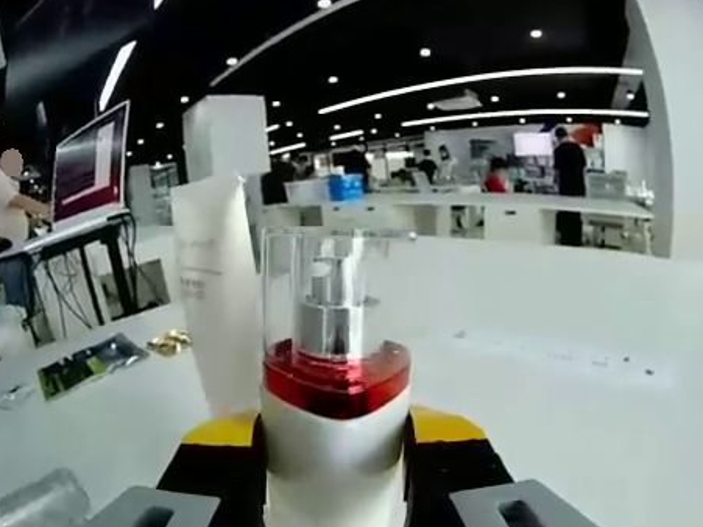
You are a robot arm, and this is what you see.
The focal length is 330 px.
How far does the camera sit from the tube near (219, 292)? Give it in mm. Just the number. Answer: 121
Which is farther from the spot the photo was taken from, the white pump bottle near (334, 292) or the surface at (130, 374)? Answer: surface at (130, 374)
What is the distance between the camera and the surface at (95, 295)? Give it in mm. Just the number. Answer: 1278
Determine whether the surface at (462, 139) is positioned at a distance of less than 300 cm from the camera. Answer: No
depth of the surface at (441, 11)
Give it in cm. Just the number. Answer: 263.2
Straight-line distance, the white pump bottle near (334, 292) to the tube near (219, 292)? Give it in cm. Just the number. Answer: 6.6
